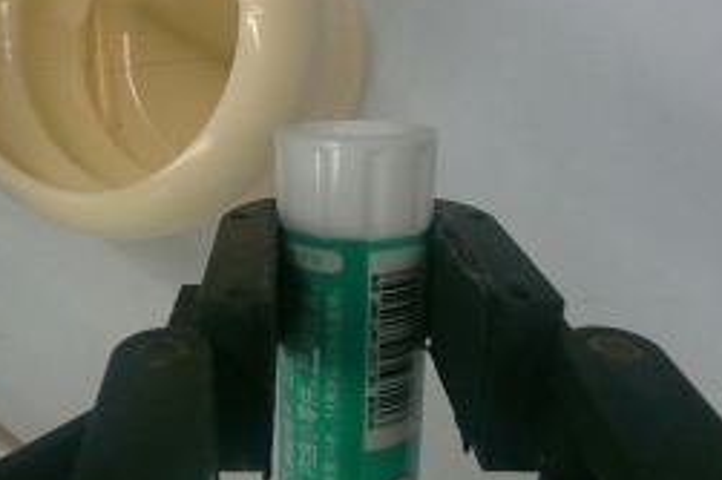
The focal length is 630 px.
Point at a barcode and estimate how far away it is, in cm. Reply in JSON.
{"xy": [395, 285], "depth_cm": 8.6}
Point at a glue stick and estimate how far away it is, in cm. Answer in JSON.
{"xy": [355, 165], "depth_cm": 8.2}
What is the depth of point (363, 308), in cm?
8.4
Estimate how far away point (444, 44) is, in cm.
20.9
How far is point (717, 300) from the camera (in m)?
0.20
